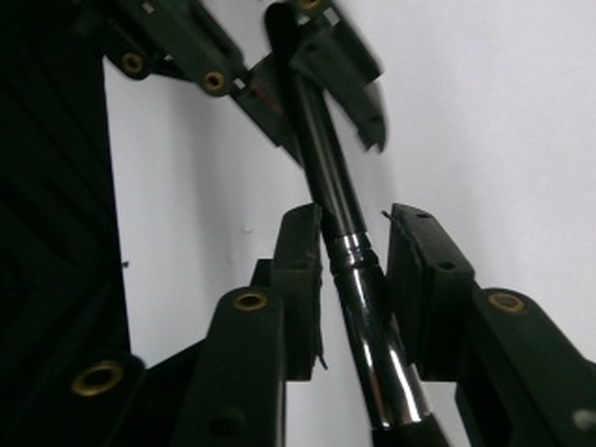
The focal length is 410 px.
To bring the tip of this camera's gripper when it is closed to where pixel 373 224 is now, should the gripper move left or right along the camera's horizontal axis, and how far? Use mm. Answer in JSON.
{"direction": "right", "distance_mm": 20}

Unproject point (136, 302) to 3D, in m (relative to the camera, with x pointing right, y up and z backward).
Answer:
(-0.069, -0.034, -0.177)

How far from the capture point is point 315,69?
11.0 cm

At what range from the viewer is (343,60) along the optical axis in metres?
0.11

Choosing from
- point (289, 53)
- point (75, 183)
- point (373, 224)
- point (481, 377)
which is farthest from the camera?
point (75, 183)

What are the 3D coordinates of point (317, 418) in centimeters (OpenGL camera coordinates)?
(0.9, -8.3, -17.3)

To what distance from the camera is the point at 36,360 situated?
221 mm

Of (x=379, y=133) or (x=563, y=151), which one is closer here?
(x=379, y=133)

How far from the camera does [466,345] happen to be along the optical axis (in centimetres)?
7.0

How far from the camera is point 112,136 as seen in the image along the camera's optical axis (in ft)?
0.61

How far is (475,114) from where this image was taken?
0.20 metres

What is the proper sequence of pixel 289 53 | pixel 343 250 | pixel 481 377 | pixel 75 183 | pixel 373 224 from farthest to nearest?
pixel 75 183, pixel 373 224, pixel 289 53, pixel 343 250, pixel 481 377

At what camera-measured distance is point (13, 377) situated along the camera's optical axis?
0.22 metres

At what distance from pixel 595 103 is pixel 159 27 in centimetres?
21.6

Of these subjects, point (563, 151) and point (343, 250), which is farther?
point (563, 151)

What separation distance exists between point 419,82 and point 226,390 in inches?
7.36

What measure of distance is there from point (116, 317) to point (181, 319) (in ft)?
0.22

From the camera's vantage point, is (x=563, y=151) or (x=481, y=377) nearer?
(x=481, y=377)

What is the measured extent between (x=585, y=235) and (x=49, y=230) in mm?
278

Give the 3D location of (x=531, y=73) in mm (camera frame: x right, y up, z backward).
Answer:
(122, 79, -204)

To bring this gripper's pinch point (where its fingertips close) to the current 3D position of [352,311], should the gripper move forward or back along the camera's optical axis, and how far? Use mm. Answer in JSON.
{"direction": "back", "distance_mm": 22}

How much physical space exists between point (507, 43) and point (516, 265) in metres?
0.12

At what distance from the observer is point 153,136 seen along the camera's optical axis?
0.19m

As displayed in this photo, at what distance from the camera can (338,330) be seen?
0.587 feet

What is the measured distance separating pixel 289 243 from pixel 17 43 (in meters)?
0.24

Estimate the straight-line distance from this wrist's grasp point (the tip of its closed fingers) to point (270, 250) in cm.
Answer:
7.6

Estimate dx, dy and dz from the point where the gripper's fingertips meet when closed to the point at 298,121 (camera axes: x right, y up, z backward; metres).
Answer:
(-0.015, 0.035, -0.003)
